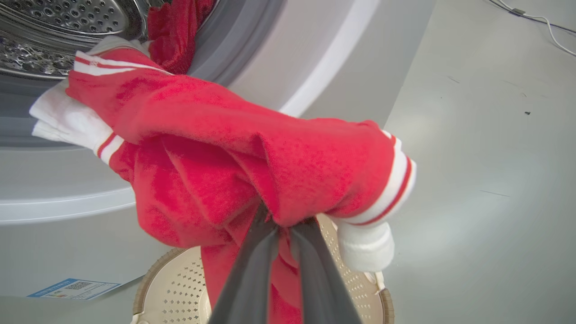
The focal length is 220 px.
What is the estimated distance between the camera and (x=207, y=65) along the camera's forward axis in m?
0.19

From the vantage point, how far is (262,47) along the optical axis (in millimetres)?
198

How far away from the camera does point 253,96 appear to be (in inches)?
9.15

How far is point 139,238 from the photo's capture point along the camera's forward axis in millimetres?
301

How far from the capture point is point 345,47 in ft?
0.69
